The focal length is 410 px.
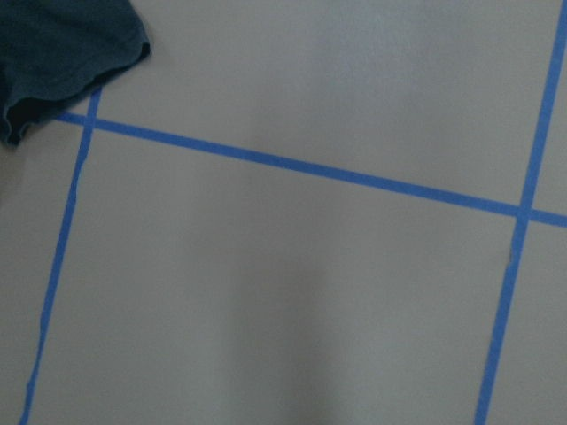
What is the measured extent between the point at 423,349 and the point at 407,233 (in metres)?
0.101

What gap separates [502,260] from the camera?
0.350m

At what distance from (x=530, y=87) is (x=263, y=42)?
0.239 meters

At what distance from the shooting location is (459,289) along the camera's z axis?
352 millimetres

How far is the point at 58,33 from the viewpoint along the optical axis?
0.397 m

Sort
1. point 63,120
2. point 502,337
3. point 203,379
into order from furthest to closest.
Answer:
1. point 63,120
2. point 203,379
3. point 502,337

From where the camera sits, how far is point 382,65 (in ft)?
1.206

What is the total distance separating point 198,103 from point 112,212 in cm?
13.2

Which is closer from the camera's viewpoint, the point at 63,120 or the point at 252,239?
the point at 252,239

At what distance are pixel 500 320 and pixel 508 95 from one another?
19.4cm

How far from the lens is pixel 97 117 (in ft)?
1.297

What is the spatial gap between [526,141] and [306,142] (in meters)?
0.189

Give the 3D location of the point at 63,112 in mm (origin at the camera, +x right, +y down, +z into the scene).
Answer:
(-215, -97, 398)

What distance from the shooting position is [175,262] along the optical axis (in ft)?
1.245

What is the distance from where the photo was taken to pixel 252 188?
0.375 metres

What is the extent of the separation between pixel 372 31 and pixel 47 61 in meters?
0.312

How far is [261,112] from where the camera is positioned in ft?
1.240

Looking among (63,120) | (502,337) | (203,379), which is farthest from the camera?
(63,120)

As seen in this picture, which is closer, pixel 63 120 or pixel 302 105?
pixel 302 105

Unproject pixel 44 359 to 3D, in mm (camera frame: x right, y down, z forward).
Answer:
(-228, 142, 389)

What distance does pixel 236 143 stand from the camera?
14.91 inches

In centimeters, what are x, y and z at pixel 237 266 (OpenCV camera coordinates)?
(-4.3, 5.0, 37.3)
